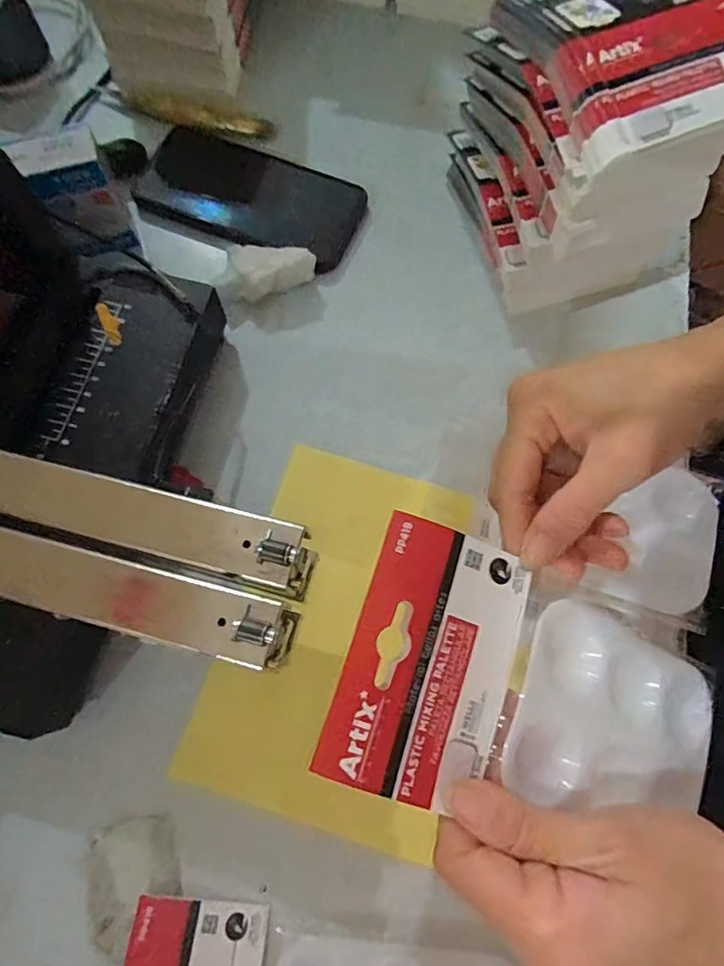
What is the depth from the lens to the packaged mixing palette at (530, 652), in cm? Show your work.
Edges: (349, 644), (707, 762)
Real size across the view ~ 15.6 cm
Size in the image = sqrt((707 - 349)**2 + (762 - 644)**2) = 377 px
Focal length ~ 520 px
Depth = focal length * real size / size in the image = 520 * 15.6 / 377 = 21.5 cm
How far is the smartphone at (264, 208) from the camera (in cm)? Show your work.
Edges: (150, 162), (355, 237)
Real size across the view ~ 16.2 cm
Size in the image = sqrt((355 - 150)**2 + (237 - 162)**2) = 218 px
Depth = focal length * real size / size in the image = 520 * 16.2 / 218 = 38.6 cm
